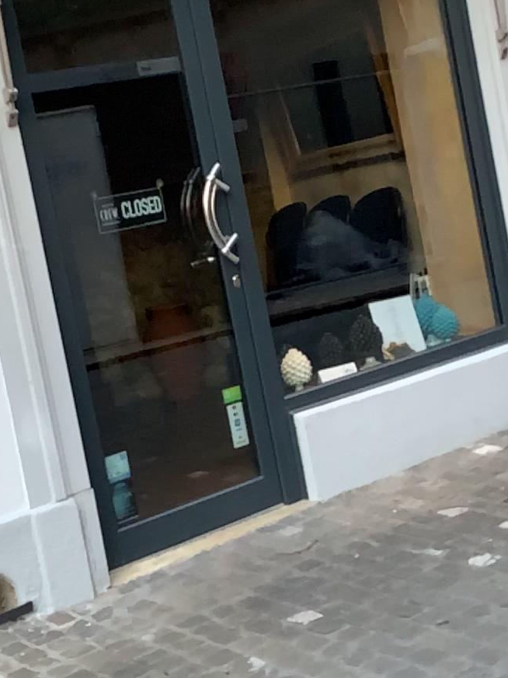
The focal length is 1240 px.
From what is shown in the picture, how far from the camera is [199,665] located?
11.7 feet

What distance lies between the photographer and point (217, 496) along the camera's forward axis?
16.3ft

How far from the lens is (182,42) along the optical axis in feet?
15.9

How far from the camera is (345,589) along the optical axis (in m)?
3.98

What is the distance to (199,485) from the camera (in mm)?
5005

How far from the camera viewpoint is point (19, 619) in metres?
4.21
